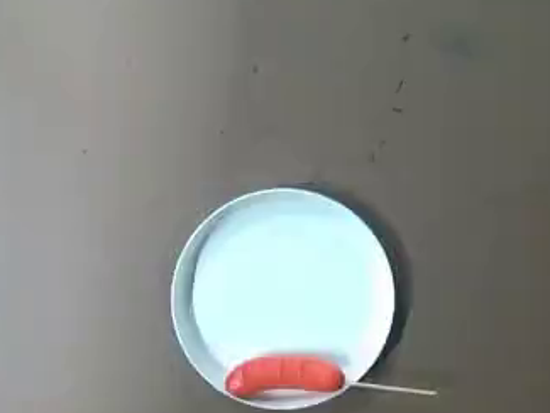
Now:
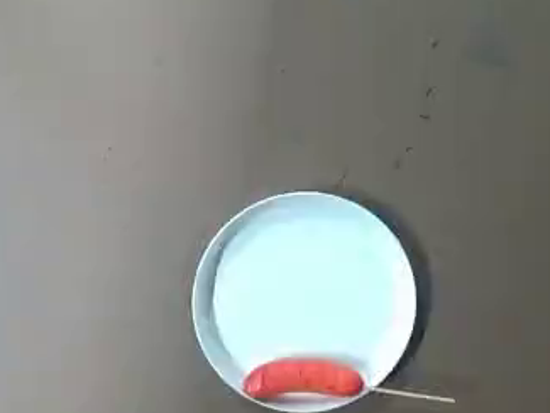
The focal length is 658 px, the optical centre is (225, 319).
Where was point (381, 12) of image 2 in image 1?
[351, 7]
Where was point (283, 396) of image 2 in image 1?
[265, 394]
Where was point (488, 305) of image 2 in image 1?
[467, 297]
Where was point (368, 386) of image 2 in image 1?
[348, 381]
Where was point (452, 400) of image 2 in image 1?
[434, 393]
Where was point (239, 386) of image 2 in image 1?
[220, 384]
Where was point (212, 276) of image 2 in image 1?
[190, 275]
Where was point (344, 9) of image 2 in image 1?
[313, 4]
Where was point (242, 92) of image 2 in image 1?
[215, 91]
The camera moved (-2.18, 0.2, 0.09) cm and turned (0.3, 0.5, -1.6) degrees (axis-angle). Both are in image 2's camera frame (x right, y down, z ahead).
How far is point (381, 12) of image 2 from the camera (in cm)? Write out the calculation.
In image 1: (351, 7)
Lens distortion: small
Corrected for the turn = (351, 7) rotated by (-0.3, -0.5, 1.6) degrees = (353, 15)
Disparity in x = 353 - 381 = -28 px
Pixels from centre = 353 - 225 = 128 px
Depth = (focal length * move right - pixels from centre * move ahead) / disparity = (658 * (-2.18) - 128 * 0.09) / (-28) = (-1434.44 - 11.52) / (-28) = -1445.96 / (-28) = 51.6 cm
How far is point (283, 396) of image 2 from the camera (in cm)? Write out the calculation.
In image 1: (265, 394)
Lens distortion: small
Corrected for the turn = (265, 394) rotated by (-0.3, -0.5, 1.6) degrees = (257, 398)
Disparity in x = 257 - 283 = -26 px
Pixels from centre = 257 - 225 = 32 px
Depth = (focal length * move right - pixels from centre * move ahead) / disparity = (658 * (-2.18) - 32 * 0.09) / (-26) = (-1434.44 - 2.88) / (-26) = -1437.32 / (-26) = 55.3 cm
